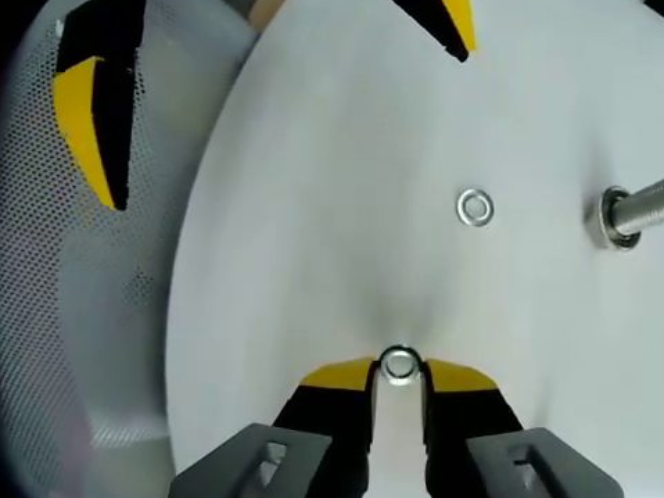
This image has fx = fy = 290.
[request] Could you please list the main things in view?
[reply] Gripper fingers, metal rings, a threaded metal rod, a white surface and a perforated mesh surface.
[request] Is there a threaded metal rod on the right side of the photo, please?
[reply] Yes, there is.
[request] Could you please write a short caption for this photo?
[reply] A black and yellow gripper holds a small metal ring above a white surface.
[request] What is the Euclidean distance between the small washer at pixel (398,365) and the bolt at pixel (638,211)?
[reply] about 13.4cm
